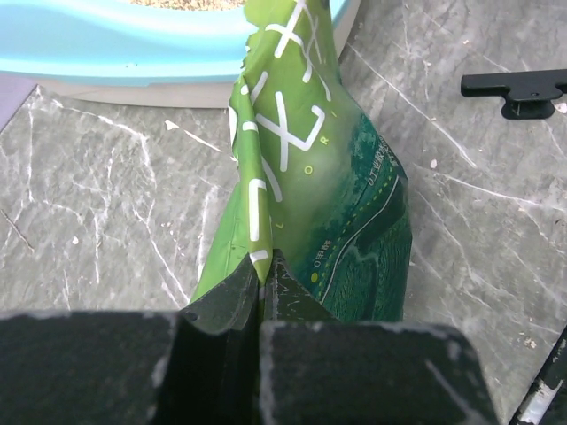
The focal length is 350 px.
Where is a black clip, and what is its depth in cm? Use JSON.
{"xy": [528, 92], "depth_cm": 27.2}
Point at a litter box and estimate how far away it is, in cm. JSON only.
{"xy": [97, 50], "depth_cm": 32.0}
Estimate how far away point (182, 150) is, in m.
0.40
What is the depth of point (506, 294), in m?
0.25
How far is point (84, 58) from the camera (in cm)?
33.7
